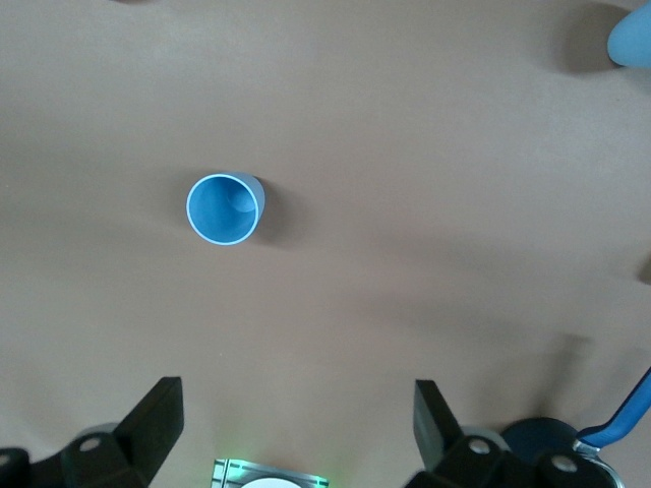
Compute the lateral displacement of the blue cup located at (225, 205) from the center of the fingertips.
11.9 centimeters to the left
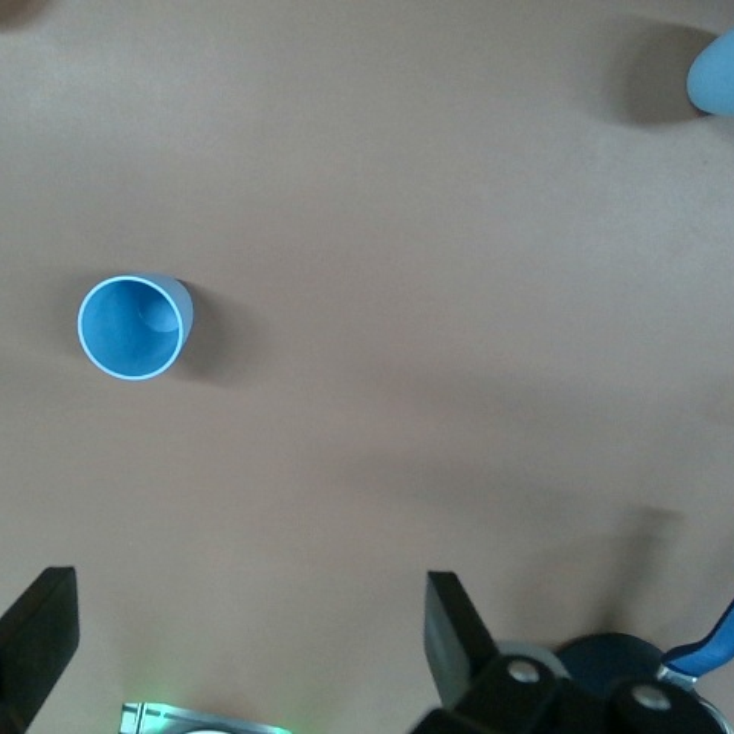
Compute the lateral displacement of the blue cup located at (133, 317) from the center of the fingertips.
12.7 centimeters to the left
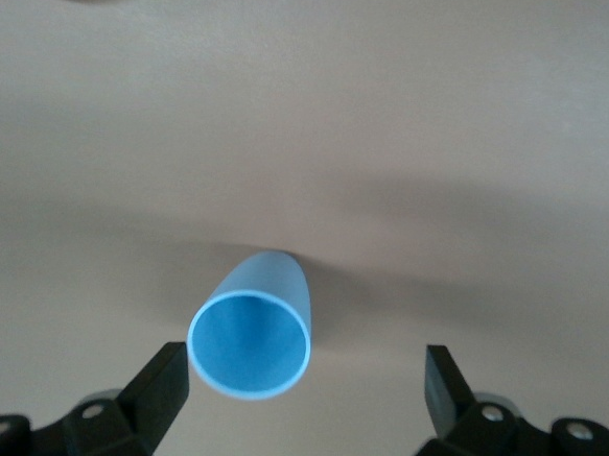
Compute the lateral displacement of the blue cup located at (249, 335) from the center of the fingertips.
5.7 centimeters to the left
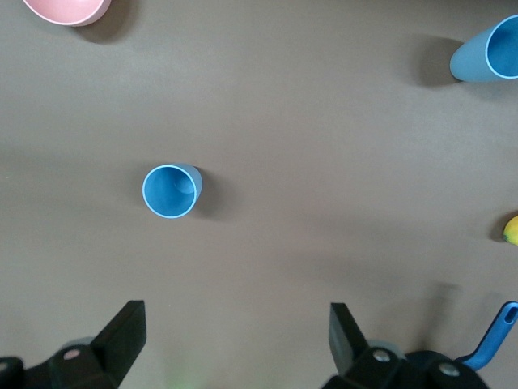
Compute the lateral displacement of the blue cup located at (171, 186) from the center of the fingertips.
13.7 centimeters to the left
